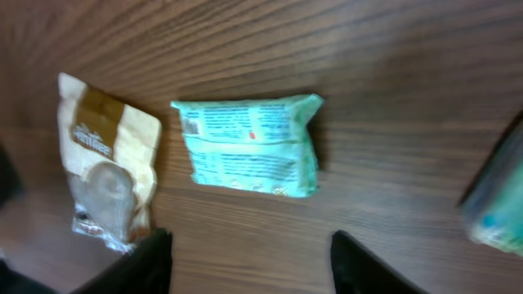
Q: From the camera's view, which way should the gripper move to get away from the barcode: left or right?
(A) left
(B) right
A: B
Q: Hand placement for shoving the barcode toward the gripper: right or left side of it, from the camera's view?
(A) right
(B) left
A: B
